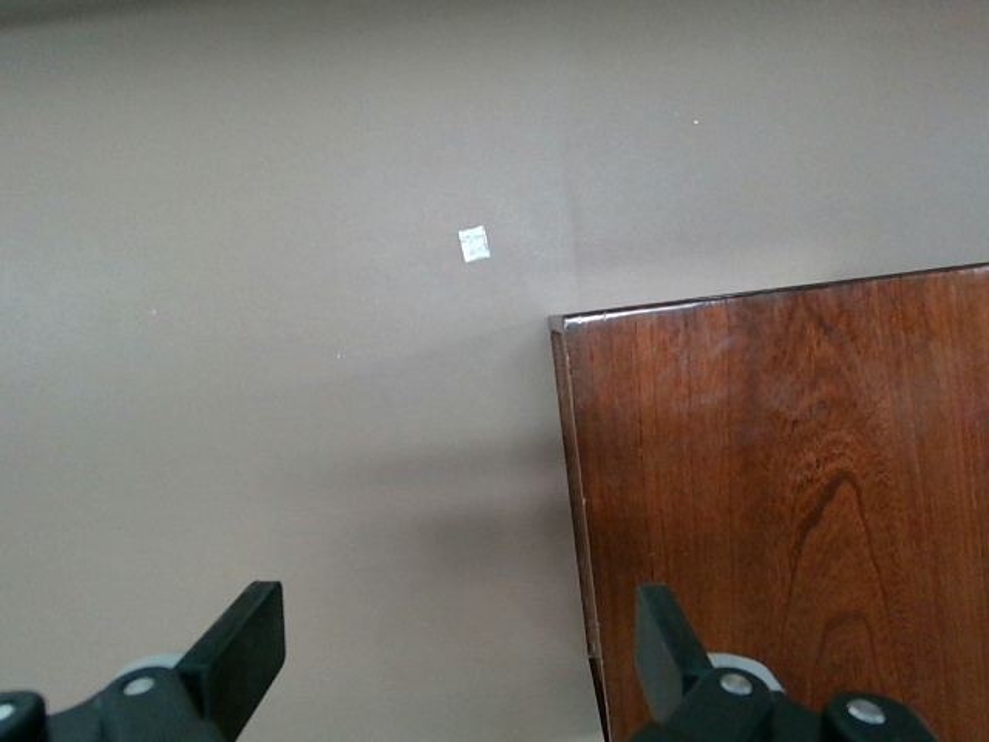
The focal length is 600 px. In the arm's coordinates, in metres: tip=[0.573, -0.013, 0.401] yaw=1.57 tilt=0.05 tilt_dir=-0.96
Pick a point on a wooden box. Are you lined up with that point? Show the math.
Wooden box: pixel (781, 495)
Where the gripper would land: (507, 392)
Offset right in the picture: about 0.170 m
Offset up in the picture: about -0.035 m
Picture right, in the arm's axes = (cos(yaw), sin(yaw)) = (cos(1.57), sin(1.57)) = (0.001, 1.000)
Picture up, in the arm's axes = (-sin(yaw), cos(yaw)) = (-1.000, 0.001)
Move = offset right * picture right + offset up * picture up = 0.170 * (0.001, 1.000) + (-0.035) * (-1.000, 0.001) = (0.035, 0.170) m
New position = tip + move = (0.573, -0.013) + (0.035, 0.170) = (0.608, 0.157) m
Length of the move = sqrt(0.035^2 + 0.170^2) = 0.174 m
Lined up (within 0.02 m)? 0.174 >= 0.02, so no
